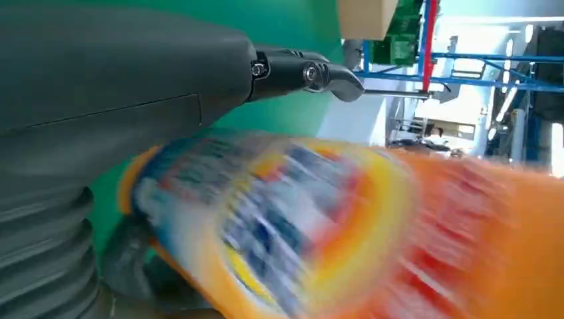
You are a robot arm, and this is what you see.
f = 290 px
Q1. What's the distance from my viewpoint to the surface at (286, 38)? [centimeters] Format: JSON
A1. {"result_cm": 52.8}

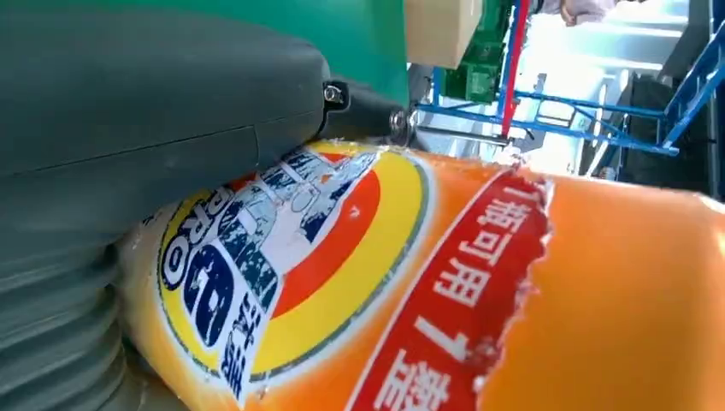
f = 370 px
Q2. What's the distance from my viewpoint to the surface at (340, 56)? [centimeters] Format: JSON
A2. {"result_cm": 55.9}

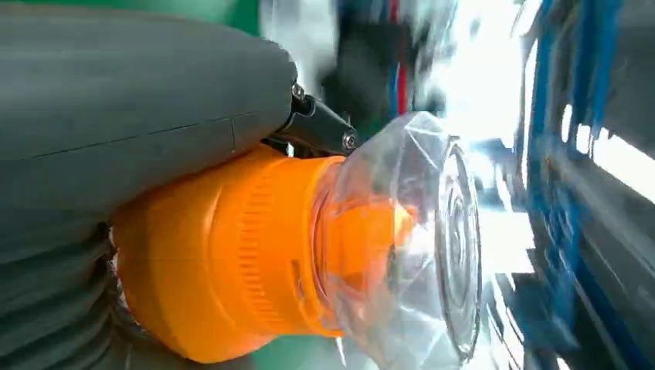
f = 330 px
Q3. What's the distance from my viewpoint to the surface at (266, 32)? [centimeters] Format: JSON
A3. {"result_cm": 70.7}

